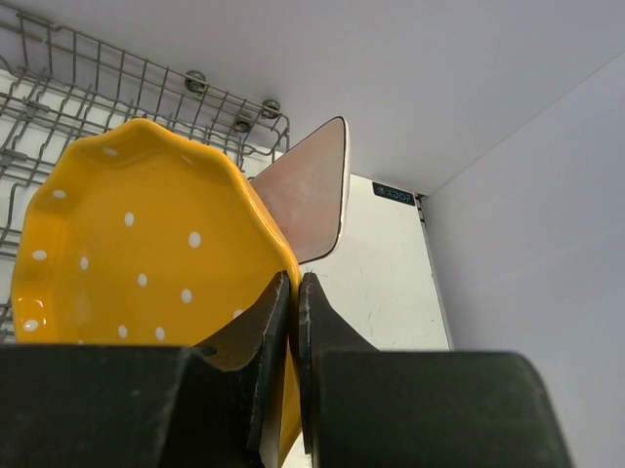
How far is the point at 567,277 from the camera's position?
57.0 centimetres

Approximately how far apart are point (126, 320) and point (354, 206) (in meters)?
0.571

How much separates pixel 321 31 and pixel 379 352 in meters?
0.562

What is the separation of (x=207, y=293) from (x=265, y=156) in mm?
527

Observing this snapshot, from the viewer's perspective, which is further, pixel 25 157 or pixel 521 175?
pixel 521 175

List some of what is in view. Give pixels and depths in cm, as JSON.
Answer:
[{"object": "pale rectangular plate", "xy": [308, 200], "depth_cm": 40.9}, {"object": "yellow scalloped plate", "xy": [146, 263], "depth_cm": 18.9}]

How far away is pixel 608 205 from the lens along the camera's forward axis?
1.766 feet

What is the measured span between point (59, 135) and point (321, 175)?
374mm

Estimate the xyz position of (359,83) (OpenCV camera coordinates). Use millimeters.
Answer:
(73, -242, 590)

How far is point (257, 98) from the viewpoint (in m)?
0.609

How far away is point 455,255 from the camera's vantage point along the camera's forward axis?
76.3cm

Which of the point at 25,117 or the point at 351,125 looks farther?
the point at 351,125

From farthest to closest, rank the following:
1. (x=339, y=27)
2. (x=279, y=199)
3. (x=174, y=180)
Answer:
(x=339, y=27) > (x=279, y=199) > (x=174, y=180)

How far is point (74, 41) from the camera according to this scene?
49.6 cm

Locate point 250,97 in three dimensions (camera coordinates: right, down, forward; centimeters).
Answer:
(-9.9, -22.5, 60.6)

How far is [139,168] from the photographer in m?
0.187

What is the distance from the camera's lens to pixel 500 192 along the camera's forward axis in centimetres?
69.7

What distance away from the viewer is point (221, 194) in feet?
0.543
